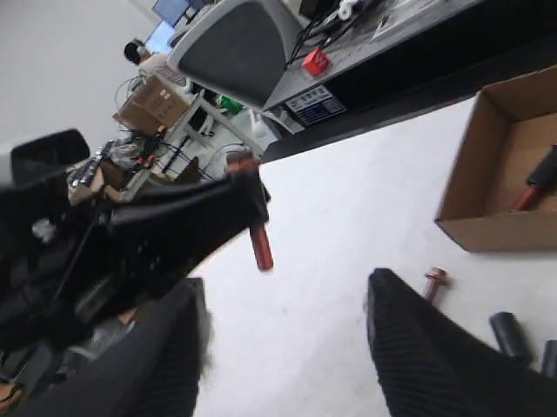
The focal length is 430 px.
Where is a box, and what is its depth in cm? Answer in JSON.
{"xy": [165, 100], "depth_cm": 262.4}
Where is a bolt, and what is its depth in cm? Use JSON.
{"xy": [438, 278], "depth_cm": 39.6}
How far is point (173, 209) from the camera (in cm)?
25.4
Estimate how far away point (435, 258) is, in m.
0.418
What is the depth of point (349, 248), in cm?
52.3
